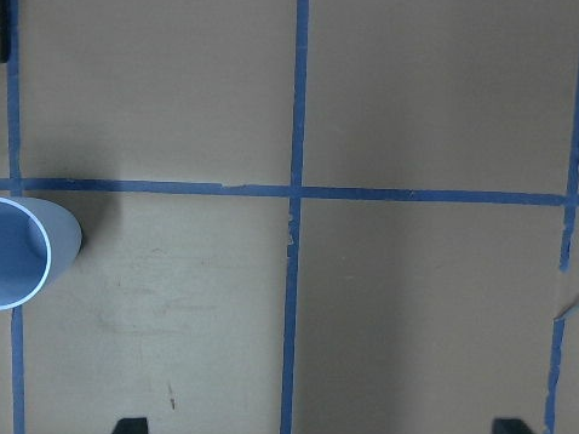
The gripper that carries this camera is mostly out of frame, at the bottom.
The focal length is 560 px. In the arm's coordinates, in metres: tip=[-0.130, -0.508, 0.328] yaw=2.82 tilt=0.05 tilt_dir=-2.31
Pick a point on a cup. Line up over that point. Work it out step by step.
Cup: pixel (0, 246)
Where the gripper would land: (282, 270)
Offset right in the image ≈ -0.230 m
Offset up in the image ≈ 0.028 m
Image right, in the arm's axes = (cos(yaw), sin(yaw)) = (cos(2.82), sin(2.82)) = (-0.949, 0.316)
Image up, in the arm's axes = (-sin(yaw), cos(yaw)) = (-0.316, -0.949)
Move = offset right × image right + offset up × image up = -0.230 × (-0.949, 0.316) + 0.028 × (-0.316, -0.949) = (0.209, -0.099) m
Target = tip + move = (-0.130, -0.508) + (0.209, -0.099) = (0.079, -0.607) m
Distance to move = √(0.209² + (-0.099)²) = 0.231 m
Already lined up (within 0.02 m)? 0.231 ≥ 0.02, so no
